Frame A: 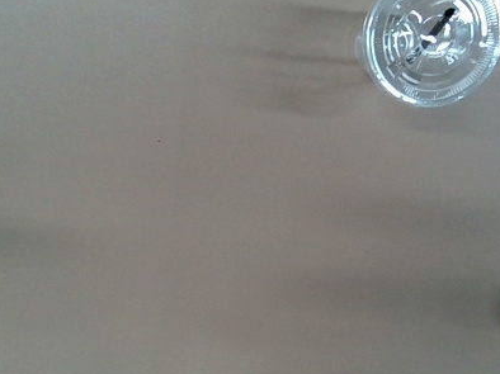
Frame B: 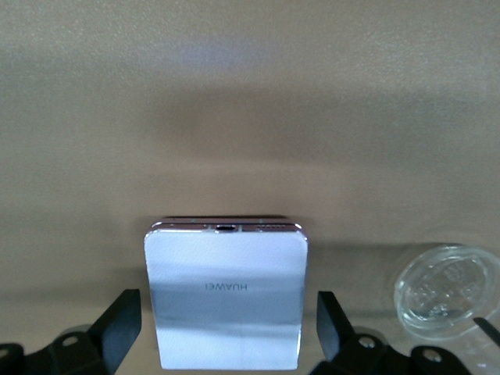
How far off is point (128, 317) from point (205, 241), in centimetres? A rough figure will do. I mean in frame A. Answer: 13
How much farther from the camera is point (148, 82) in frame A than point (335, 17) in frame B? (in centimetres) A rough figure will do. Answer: 38
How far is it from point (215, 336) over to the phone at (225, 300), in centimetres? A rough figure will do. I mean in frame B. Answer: 2
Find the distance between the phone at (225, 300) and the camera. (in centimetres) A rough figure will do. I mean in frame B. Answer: 15
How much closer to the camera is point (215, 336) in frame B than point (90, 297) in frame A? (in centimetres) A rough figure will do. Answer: 40
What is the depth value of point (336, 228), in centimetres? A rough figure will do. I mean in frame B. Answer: 15
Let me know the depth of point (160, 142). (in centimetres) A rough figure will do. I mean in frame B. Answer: 14
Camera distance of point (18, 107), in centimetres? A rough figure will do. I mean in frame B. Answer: 13
